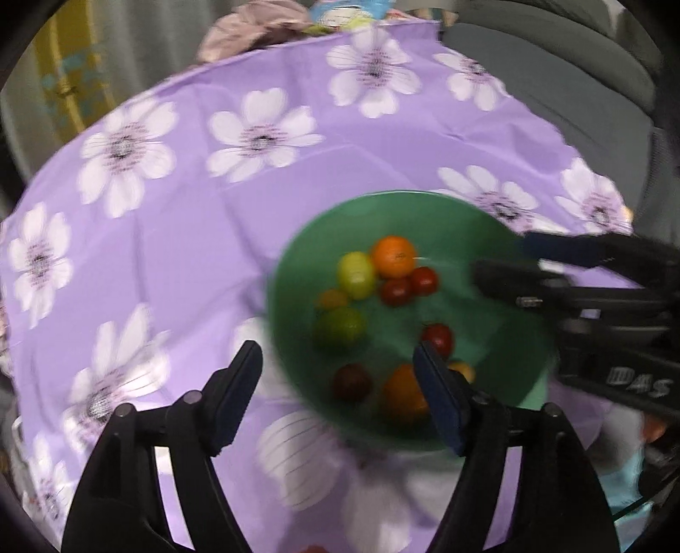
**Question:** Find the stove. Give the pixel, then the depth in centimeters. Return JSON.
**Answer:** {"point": null, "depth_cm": null}

**Question:** Would the surface at x=134, y=377 be more than 30 centimetres from the camera in this shot? Return JSON.
**Answer:** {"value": false}

**Question:** Give the pixel coordinates of the purple cloth. Return JSON.
**Answer:** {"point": [204, 238]}

